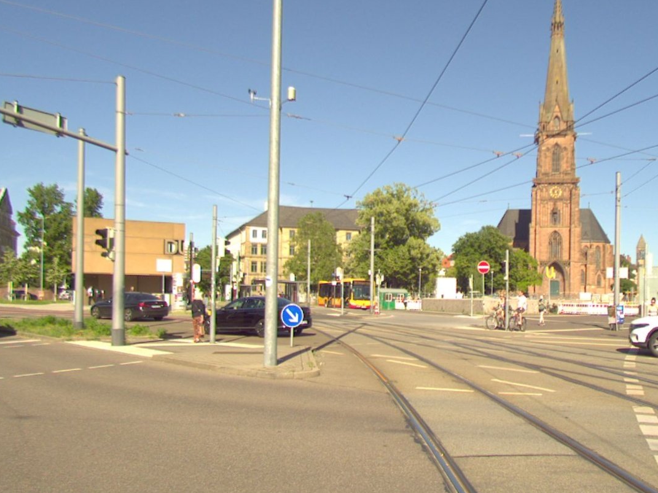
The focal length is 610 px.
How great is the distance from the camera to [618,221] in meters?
29.1

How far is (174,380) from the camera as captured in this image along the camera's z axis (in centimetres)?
1118

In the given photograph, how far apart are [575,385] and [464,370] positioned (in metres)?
2.63

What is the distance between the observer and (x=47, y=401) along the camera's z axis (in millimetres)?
9151

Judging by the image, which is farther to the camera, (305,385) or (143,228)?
(143,228)

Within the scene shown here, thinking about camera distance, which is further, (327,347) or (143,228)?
(143,228)

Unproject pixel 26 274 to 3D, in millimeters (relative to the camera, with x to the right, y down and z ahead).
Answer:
(-33963, 3300, 74547)

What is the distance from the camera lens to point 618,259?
28887 millimetres

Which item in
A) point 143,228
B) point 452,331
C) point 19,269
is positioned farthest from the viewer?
point 19,269

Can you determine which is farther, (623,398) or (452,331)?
(452,331)

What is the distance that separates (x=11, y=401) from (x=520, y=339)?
17749 mm

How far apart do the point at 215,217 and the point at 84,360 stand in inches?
1113

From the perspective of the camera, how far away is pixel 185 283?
49.3 m

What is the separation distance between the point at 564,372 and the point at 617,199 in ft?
67.3

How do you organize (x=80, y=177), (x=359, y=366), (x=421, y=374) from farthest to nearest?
1. (x=80, y=177)
2. (x=359, y=366)
3. (x=421, y=374)

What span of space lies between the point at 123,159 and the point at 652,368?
14.7 m

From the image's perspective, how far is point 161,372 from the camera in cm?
1219

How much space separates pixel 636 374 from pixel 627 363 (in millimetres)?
2458

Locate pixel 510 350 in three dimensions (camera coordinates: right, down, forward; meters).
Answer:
(5.42, 2.99, 17.62)

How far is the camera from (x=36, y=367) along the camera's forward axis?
13473mm

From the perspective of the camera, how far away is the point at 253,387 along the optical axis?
10.1 meters

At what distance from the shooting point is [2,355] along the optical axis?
1592 cm

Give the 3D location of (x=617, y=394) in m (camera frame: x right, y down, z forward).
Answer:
(4.48, 2.22, 8.92)
